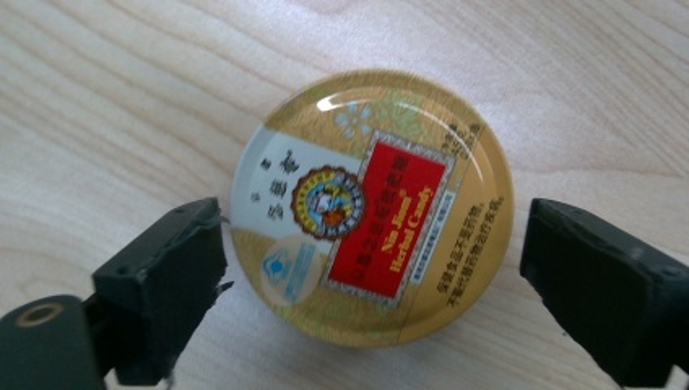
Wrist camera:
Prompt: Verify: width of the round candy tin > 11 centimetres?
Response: No

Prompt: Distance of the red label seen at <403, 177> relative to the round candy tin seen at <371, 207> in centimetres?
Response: About 1.0 centimetres apart.

